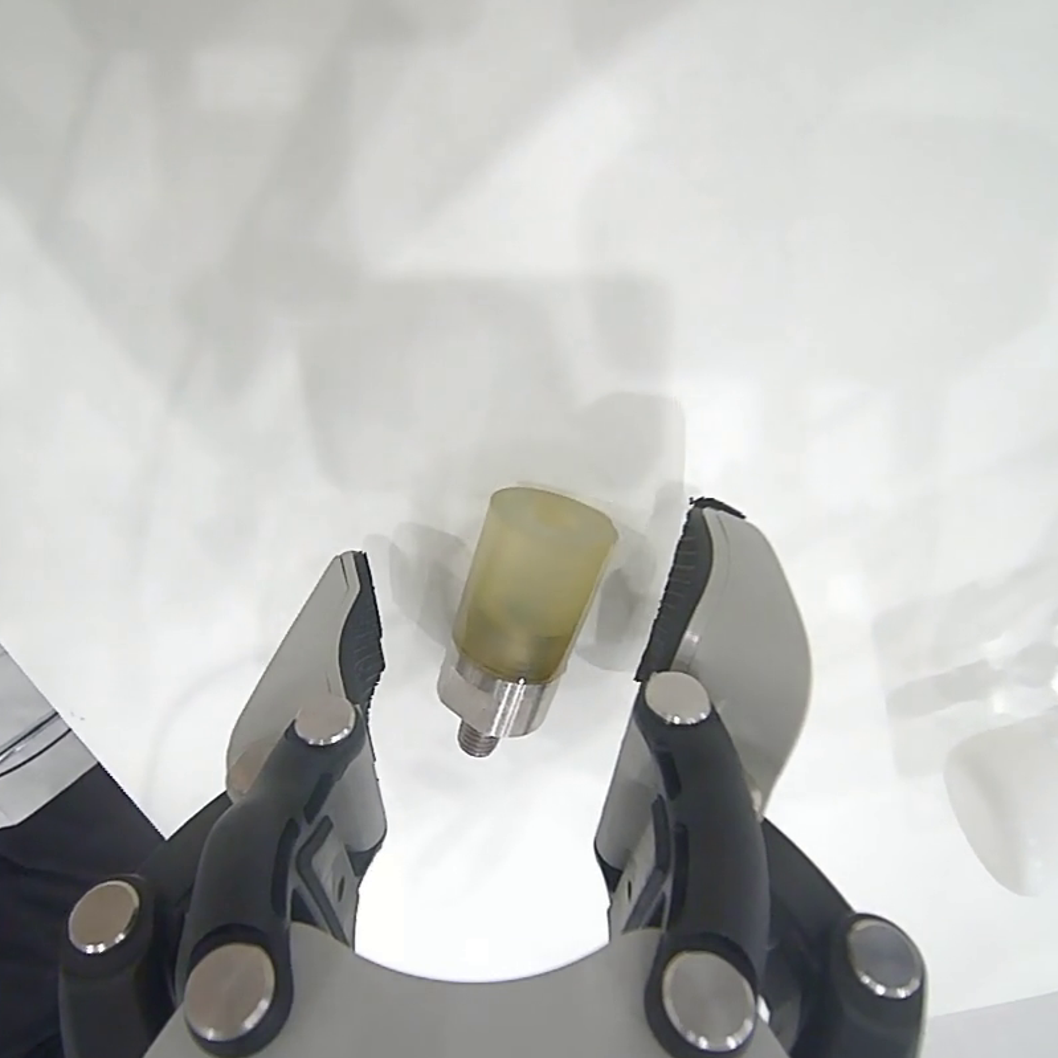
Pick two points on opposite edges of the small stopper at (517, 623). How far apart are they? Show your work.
Physical size ≈ 2.5 cm
Edges: (457, 605), (576, 642)
Apparent size = sqrt((576 - 457)^2 + (642 - 605)^2) = 125 px
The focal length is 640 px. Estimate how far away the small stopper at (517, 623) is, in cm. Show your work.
Distance = focal length * physical size / apparent size = 640 * 2.5 / 125 = 12.8 cm
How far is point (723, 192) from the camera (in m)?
0.107
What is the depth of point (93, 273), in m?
0.124
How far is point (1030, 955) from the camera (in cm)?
18.3
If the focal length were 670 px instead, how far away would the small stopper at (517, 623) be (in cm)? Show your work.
Distance = focal length * physical size / apparent size = 670 * 2.5 / 125 = 13.4 cm
